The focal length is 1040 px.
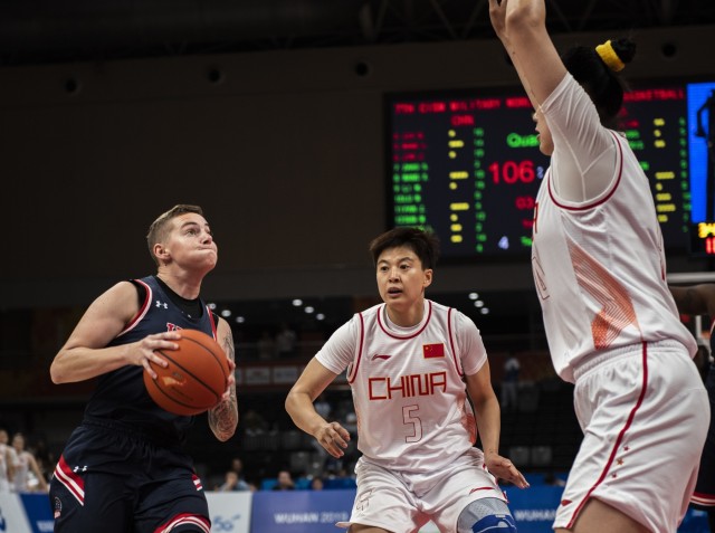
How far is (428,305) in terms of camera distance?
203 inches

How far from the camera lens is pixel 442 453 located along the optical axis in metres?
4.83

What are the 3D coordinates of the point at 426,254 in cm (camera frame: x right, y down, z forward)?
(34, -6, 515)

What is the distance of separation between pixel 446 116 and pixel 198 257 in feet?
31.3

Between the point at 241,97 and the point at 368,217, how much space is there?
3.00m

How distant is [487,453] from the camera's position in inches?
184

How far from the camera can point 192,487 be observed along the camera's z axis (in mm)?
4297

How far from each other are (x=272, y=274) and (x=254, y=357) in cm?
307

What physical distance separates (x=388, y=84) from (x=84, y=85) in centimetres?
543

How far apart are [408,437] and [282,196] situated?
42.7 ft

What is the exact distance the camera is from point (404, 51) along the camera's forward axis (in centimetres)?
1752

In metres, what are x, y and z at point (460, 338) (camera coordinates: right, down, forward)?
(0.50, 0.35, 5.04)

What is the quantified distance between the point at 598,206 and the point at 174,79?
636 inches

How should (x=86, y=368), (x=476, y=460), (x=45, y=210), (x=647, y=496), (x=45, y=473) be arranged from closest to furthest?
(x=647, y=496) → (x=86, y=368) → (x=476, y=460) → (x=45, y=473) → (x=45, y=210)

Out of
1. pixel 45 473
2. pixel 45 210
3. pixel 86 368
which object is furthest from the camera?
pixel 45 210

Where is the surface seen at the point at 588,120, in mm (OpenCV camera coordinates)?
(613, -389, 2771)

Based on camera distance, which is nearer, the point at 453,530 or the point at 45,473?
the point at 453,530

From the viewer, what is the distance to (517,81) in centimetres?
1606

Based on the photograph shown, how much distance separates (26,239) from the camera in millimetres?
18641

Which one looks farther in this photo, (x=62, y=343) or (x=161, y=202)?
(x=62, y=343)

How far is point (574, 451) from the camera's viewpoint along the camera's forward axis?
59.2ft

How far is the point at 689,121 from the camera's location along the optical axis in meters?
12.6

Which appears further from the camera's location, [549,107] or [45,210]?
[45,210]
